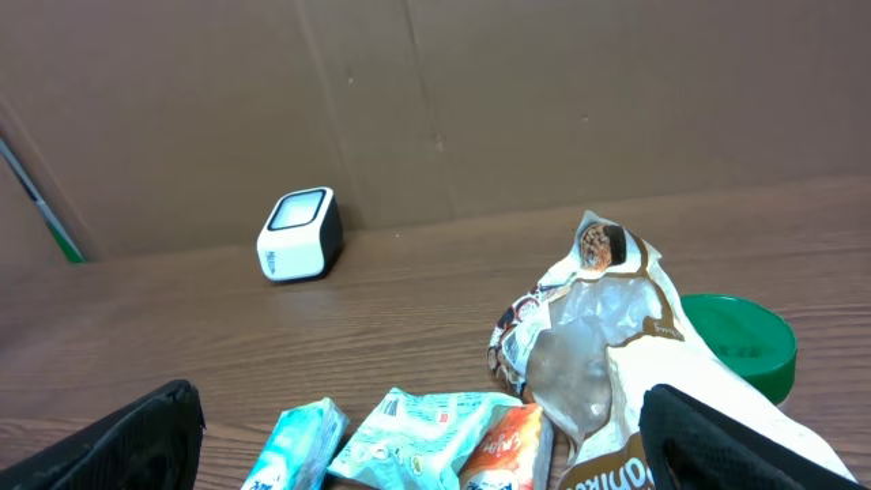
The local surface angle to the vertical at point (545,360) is 21°.
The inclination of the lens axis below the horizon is 26°.
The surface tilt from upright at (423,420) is 69°.
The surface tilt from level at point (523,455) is 8°.
